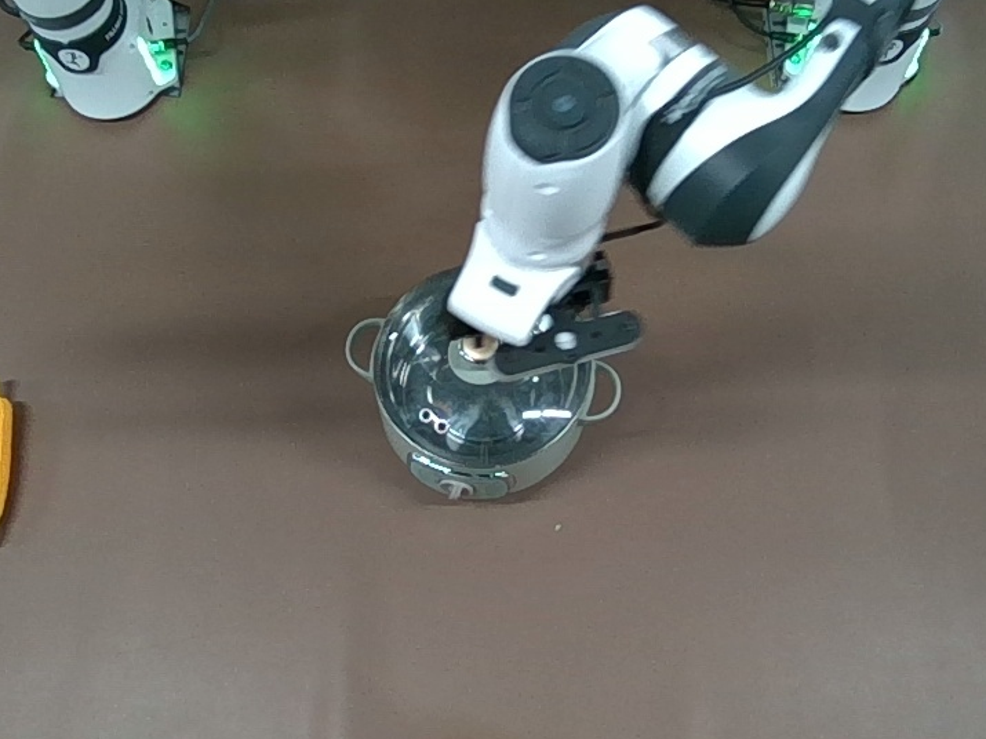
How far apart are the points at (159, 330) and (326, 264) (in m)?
0.23
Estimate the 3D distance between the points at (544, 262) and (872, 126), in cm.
84.1
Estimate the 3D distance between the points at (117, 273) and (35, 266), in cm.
11.4
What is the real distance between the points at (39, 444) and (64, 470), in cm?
4.7
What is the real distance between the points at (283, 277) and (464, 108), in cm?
34.9
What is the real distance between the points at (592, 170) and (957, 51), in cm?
103.7
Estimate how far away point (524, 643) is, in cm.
102.3
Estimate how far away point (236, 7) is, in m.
1.34
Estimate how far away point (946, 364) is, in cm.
113.5
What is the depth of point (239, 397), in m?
1.13
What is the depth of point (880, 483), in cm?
107.4
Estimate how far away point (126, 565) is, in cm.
106.1
